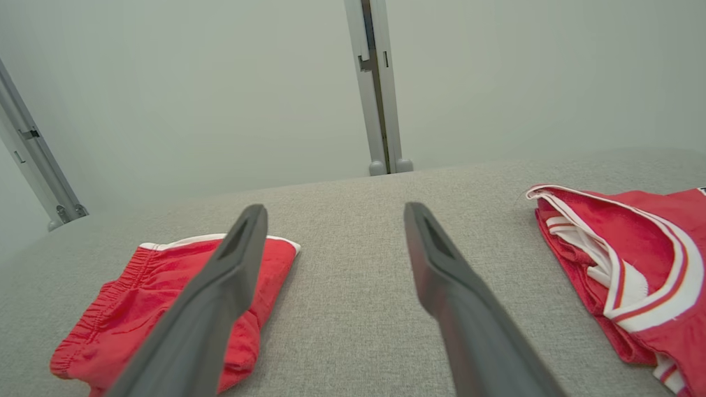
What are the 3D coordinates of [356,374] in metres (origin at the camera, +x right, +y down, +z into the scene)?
(0.002, 0.122, 0.243)

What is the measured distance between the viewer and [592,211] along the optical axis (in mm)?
315

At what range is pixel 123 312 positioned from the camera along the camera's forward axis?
26.4 cm

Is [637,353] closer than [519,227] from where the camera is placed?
Yes

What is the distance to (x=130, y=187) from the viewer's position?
3.318 feet

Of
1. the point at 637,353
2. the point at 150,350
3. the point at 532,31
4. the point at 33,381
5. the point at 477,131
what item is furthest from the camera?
the point at 477,131

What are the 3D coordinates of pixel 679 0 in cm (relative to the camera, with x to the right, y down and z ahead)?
(62.7, -38.1, 66.7)

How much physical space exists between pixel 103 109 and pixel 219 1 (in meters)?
0.466

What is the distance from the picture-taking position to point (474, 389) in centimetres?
6.5

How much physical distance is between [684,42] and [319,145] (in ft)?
2.611

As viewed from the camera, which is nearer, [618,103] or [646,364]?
[646,364]

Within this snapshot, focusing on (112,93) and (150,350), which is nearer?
(150,350)

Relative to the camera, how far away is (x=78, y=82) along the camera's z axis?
0.860 meters

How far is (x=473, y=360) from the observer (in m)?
0.068

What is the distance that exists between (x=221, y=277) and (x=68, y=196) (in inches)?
51.01

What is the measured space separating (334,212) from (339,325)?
0.175 meters

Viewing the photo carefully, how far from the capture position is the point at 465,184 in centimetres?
44.8

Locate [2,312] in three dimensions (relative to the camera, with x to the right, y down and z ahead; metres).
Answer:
(-0.421, 0.138, 0.368)

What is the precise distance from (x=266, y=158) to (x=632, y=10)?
861mm

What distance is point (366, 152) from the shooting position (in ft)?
2.941

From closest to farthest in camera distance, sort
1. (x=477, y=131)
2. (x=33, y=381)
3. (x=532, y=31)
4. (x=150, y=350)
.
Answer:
(x=150, y=350) → (x=33, y=381) → (x=532, y=31) → (x=477, y=131)

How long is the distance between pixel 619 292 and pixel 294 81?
2.458 feet

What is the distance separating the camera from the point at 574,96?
775mm
